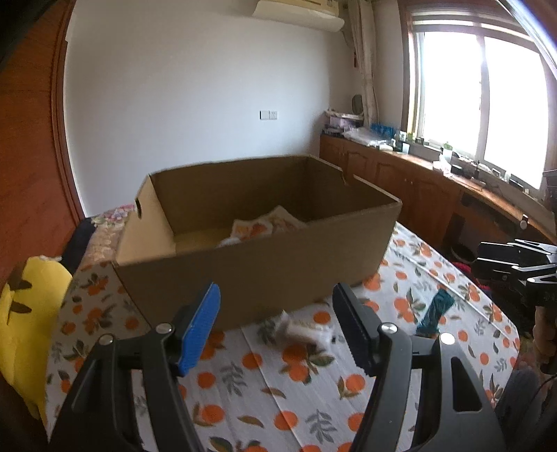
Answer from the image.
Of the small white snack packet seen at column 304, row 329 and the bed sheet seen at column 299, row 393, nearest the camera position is the bed sheet.
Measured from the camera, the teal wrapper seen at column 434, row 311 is 0.198 metres away.
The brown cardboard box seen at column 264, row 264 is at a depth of 0.178 metres.
